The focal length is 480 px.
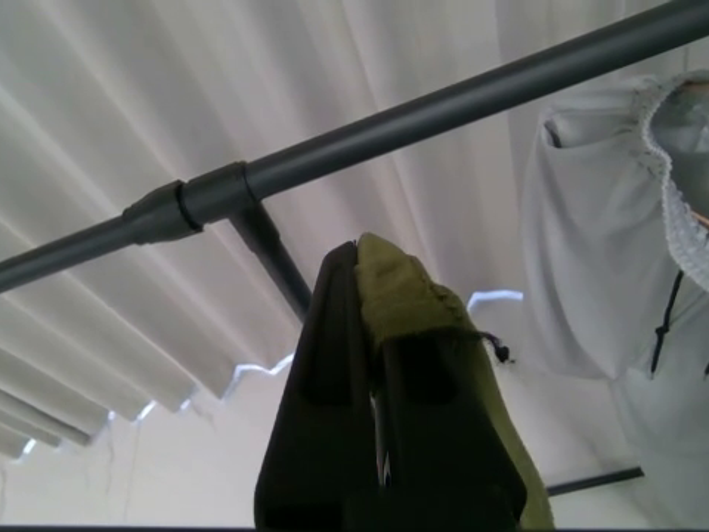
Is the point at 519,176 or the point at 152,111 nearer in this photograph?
the point at 152,111

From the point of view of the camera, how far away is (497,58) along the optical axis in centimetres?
89.3

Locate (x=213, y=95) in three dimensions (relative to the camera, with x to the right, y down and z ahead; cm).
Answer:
(-25.8, -31.2, 85.6)

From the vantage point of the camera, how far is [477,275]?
1.391 metres

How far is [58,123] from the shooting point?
2.665ft

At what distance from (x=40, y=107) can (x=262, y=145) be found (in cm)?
39.6

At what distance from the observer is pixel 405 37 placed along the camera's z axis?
84.3cm

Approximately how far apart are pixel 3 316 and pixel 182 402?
604 millimetres

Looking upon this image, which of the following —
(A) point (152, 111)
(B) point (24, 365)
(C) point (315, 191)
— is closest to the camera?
(A) point (152, 111)

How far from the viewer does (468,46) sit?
2.873ft

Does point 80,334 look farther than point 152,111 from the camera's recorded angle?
Yes

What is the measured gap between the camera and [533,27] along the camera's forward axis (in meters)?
0.871

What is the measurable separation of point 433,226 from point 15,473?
64.83 inches

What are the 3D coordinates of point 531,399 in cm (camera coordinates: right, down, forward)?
(44.8, 34.1, 125.2)

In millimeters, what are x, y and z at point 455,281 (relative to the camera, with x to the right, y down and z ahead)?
(279, 43, 1356)

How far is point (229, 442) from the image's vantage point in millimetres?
1415

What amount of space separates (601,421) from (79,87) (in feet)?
4.305

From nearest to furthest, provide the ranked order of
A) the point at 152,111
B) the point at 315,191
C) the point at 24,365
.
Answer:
the point at 152,111 → the point at 315,191 → the point at 24,365

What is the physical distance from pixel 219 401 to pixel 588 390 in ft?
3.487

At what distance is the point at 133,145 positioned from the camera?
885 millimetres

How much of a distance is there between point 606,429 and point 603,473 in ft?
0.336

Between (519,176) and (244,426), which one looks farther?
(244,426)

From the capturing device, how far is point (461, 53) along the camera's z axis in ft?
2.904
